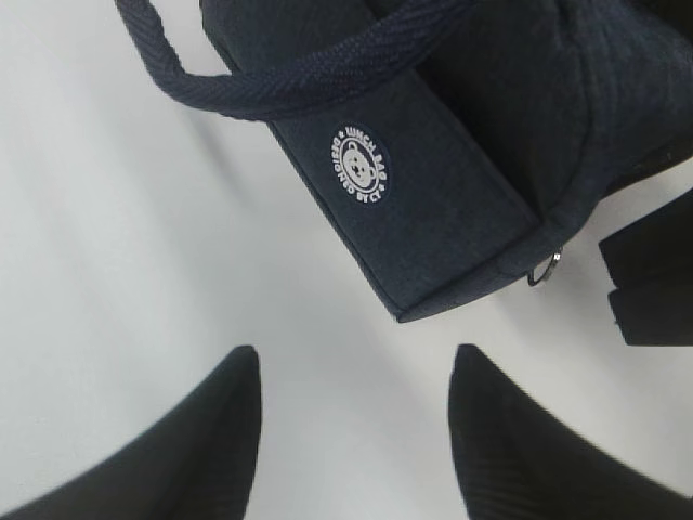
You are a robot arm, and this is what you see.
**Range to pixel (x=190, y=456)?**
7.5 cm

**Less than 50 cm from the camera: is that where pixel (x=284, y=159) is?**
yep

**Can you tell how far pixel (x=81, y=273) is from the camera?**
25.1 cm

**Camera distance of pixel (x=337, y=381)?**
25.7 cm

**What's the camera depth reading for pixel (x=262, y=457)?**
24.0 cm

